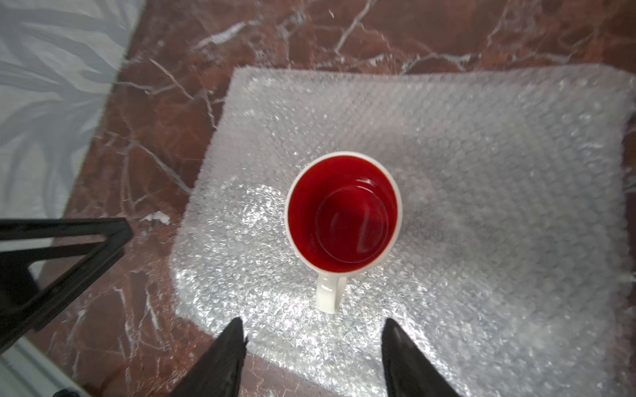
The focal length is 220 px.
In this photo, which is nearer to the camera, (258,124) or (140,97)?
(258,124)

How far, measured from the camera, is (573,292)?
0.179m

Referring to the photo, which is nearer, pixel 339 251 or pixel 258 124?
pixel 339 251

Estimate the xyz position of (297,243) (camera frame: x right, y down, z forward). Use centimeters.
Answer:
(-1.0, 3.1, 16.7)

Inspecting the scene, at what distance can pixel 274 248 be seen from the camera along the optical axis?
26.0 cm

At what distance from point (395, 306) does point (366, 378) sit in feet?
0.215

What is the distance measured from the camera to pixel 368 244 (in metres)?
0.220

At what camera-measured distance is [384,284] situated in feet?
0.718

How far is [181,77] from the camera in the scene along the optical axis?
1.186 ft

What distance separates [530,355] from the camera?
0.587ft

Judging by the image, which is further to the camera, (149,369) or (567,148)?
(149,369)

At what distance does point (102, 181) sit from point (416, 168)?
1.561 feet

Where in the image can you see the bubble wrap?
[482,172]

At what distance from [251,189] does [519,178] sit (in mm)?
278

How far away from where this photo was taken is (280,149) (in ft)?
0.925

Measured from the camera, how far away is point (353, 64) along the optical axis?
27.6 cm

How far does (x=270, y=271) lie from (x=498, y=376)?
22.1 cm

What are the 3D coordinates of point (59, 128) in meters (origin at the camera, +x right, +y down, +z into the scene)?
(-0.459, -0.123, 0.407)
